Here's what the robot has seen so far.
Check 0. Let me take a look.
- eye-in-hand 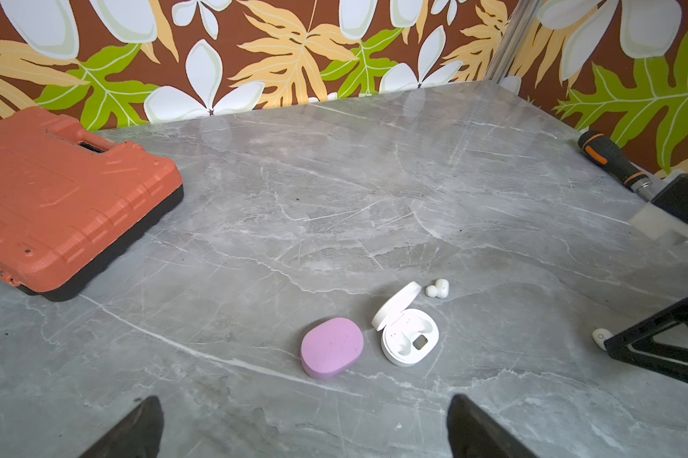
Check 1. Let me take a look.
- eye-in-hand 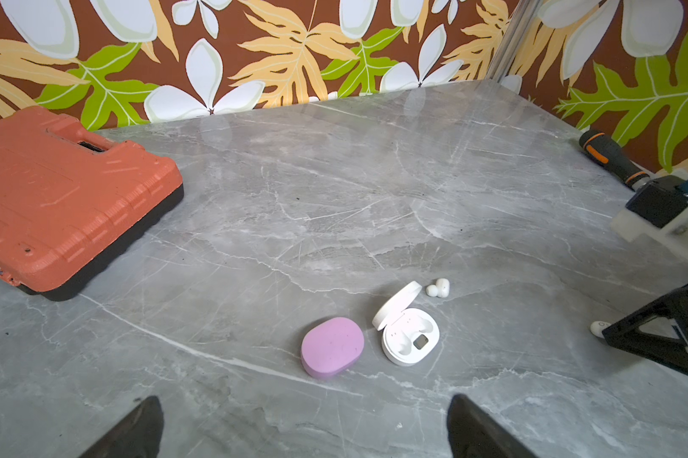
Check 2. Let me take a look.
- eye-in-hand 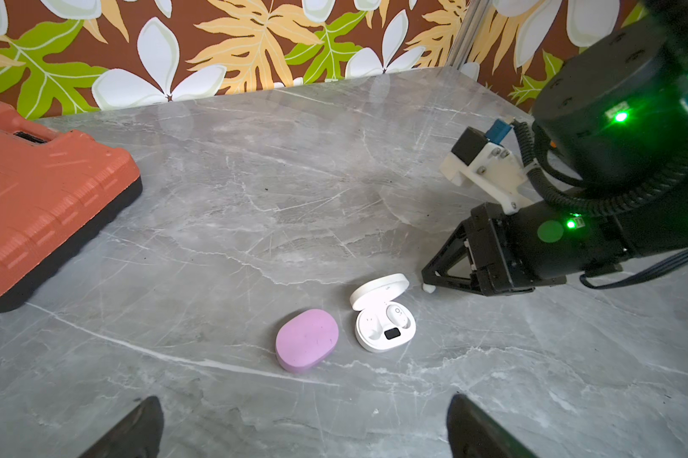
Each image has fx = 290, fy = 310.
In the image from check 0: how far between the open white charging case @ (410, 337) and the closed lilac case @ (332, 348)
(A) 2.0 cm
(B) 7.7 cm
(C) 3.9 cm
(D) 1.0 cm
(B)
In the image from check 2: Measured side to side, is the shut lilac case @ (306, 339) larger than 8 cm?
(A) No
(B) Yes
(A)
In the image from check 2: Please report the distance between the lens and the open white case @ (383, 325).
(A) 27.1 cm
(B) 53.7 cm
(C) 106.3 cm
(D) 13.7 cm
(A)
